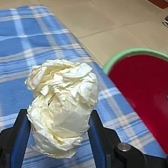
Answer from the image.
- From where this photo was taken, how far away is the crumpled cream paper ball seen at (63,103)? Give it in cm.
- 10.1 centimetres
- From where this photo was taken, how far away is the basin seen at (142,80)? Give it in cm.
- 38.9 centimetres
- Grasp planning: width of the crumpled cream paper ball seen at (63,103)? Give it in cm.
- 4.3 centimetres
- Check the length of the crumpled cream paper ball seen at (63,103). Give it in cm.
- 6.8 centimetres
